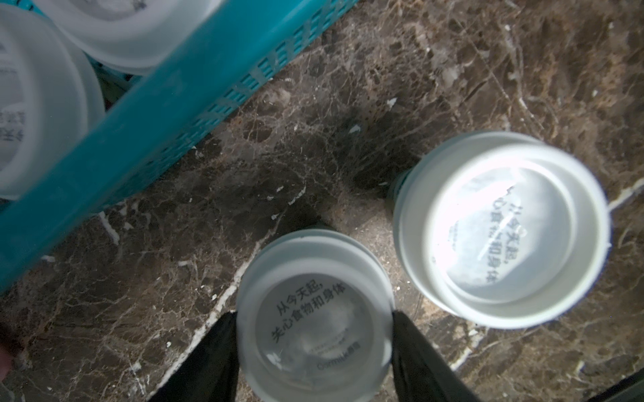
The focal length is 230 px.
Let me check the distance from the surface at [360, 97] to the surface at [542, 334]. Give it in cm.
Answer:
20.7
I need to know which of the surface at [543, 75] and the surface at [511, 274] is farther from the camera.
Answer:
surface at [543, 75]
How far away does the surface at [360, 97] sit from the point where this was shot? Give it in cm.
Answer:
15.0
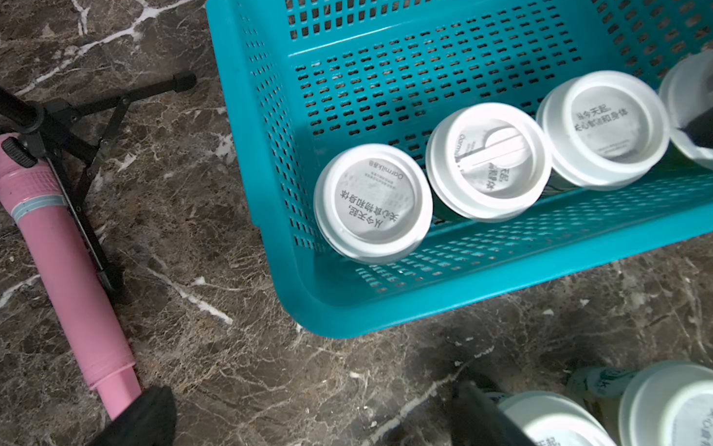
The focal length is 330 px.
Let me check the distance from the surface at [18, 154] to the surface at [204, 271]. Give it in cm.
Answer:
14.7
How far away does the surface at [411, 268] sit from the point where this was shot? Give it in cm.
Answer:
20.2
